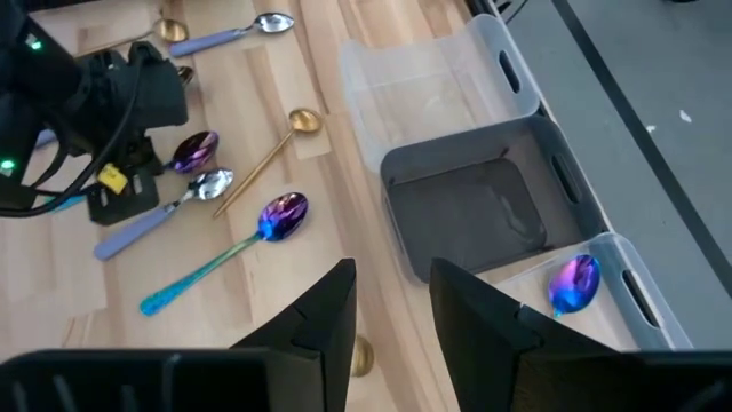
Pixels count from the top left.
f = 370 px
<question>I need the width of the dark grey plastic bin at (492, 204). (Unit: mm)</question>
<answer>My estimate is 201 mm.</answer>
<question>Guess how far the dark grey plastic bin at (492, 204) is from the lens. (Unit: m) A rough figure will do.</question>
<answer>It's roughly 0.44 m from the lens.</answer>
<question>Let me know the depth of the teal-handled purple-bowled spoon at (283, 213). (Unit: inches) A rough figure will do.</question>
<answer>Roughly 16 in from the viewpoint.</answer>
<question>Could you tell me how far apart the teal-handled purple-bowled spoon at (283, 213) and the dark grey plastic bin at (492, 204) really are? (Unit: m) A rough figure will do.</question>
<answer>About 0.24 m apart.</answer>
